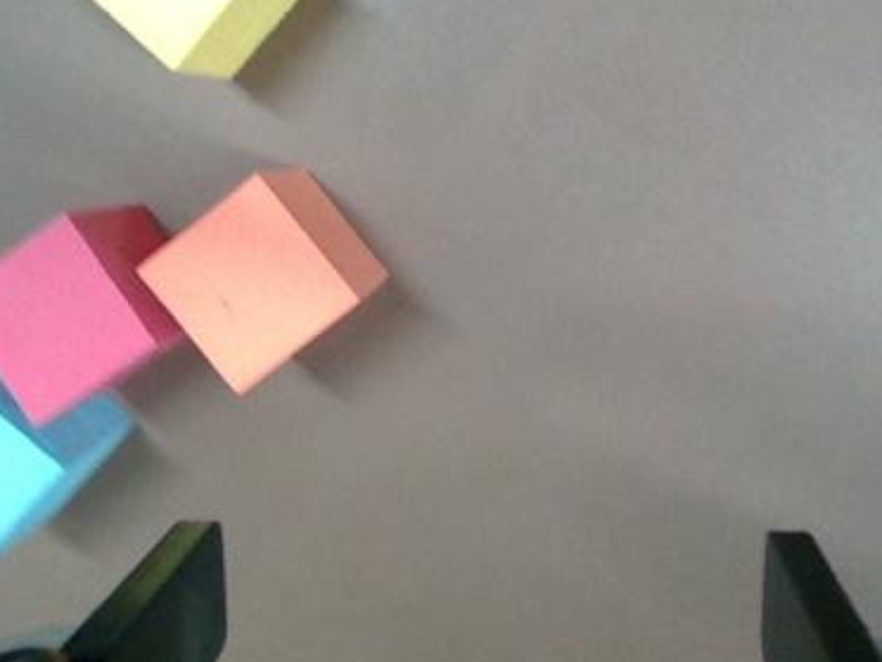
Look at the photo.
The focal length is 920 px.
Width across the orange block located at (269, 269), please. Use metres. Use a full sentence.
From the image, the width of the orange block located at (269, 269) is estimated at 0.075 m.
